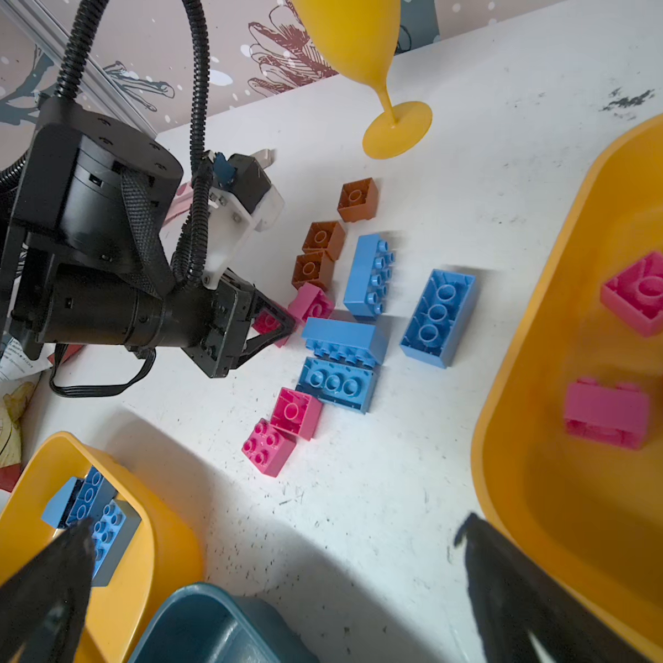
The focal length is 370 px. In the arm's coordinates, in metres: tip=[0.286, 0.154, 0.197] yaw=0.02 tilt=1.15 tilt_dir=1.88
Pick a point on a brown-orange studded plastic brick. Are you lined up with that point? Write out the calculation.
Brown-orange studded plastic brick: at (357, 205)
Spot straight below the gripper: (440, 569)
Gap right in the image: about -0.002 m
Gap up in the image: about 0.280 m
Image right, in the arm's axes = (cos(yaw), sin(yaw)) = (cos(0.02), sin(0.02)) = (1.000, 0.020)
Image up, in the arm's axes = (-sin(yaw), cos(yaw)) = (-0.020, 1.000)
Move = gap right * image right + gap up * image up = -0.002 * (1.000, 0.020) + 0.280 * (-0.020, 1.000) = (-0.008, 0.280) m
Target = tip + move = (0.286, 0.154) + (-0.008, 0.280) = (0.278, 0.434) m
Length of the move = sqrt((-0.008)^2 + 0.280^2) = 0.280 m
Lined up (within 0.02 m)? 0.280 >= 0.02, so no
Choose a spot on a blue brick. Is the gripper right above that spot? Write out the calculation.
Blue brick: at (434, 330)
Spot straight below the gripper: (440, 569)
Gap right in the image: about 0.034 m
Gap up in the image: about 0.137 m
Image right, in the arm's axes = (cos(yaw), sin(yaw)) = (cos(0.02), sin(0.02)) = (1.000, 0.020)
Image up, in the arm's axes = (-sin(yaw), cos(yaw)) = (-0.020, 1.000)
Move = gap right * image right + gap up * image up = 0.034 * (1.000, 0.020) + 0.137 * (-0.020, 1.000) = (0.031, 0.138) m
Target = tip + move = (0.286, 0.154) + (0.031, 0.138) = (0.317, 0.292) m
Length of the move = sqrt(0.031^2 + 0.138^2) = 0.141 m
Lined up (within 0.02 m)? 0.141 >= 0.02, so no
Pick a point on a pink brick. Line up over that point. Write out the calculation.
Pink brick: at (655, 291)
Spot straight below the gripper: (440, 569)
Gap right in the image: about 0.152 m
Gap up in the image: about 0.120 m
Image right, in the arm's axes = (cos(yaw), sin(yaw)) = (cos(0.02), sin(0.02)) = (1.000, 0.020)
Image up, in the arm's axes = (-sin(yaw), cos(yaw)) = (-0.020, 1.000)
Move = gap right * image right + gap up * image up = 0.152 * (1.000, 0.020) + 0.120 * (-0.020, 1.000) = (0.150, 0.123) m
Target = tip + move = (0.286, 0.154) + (0.150, 0.123) = (0.436, 0.277) m
Length of the move = sqrt(0.150^2 + 0.123^2) = 0.194 m
Already lined up (within 0.02 m)? 0.194 >= 0.02, so no
